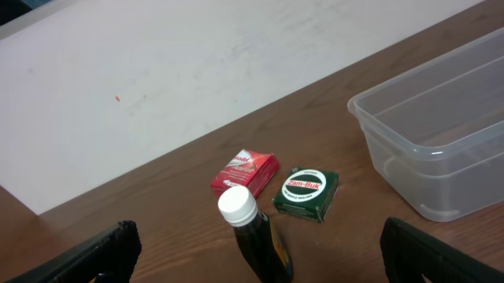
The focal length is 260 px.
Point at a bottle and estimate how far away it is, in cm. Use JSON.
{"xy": [261, 246], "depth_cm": 22.1}
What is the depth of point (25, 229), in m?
0.636
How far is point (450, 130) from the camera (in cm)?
32.8
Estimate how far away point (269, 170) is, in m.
0.392
